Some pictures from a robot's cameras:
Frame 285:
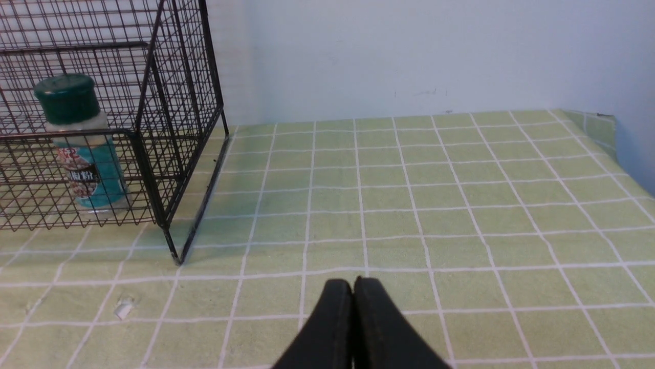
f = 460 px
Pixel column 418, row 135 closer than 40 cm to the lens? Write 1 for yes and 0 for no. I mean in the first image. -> 0
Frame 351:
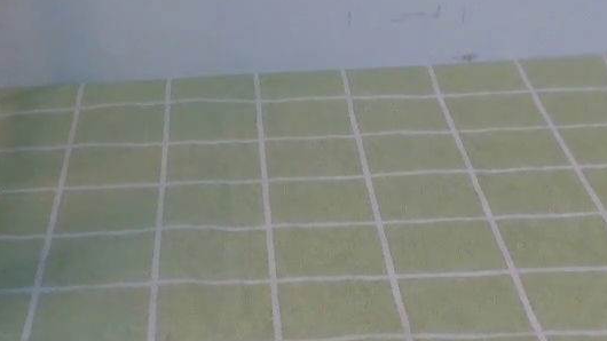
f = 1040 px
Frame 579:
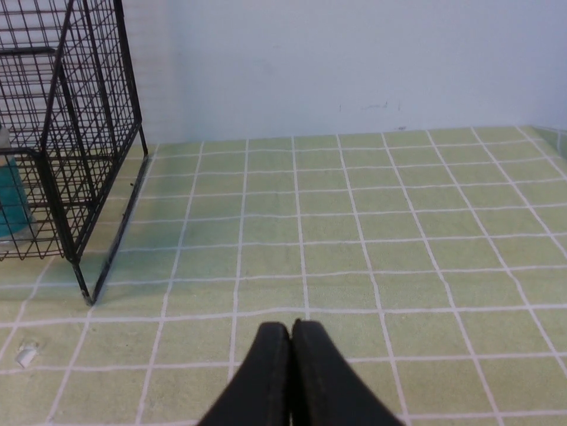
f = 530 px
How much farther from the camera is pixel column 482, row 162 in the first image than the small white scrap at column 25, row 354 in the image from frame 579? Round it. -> 15 cm.
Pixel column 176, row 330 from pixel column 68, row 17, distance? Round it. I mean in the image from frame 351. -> 24 cm.
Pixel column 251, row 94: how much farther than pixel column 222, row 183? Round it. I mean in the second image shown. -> 8 cm.
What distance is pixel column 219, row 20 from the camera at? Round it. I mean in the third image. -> 51 cm.
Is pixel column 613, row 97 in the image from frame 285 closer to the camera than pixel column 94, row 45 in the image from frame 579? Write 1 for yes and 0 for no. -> 0
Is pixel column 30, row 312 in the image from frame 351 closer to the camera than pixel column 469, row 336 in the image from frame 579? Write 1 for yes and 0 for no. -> 0
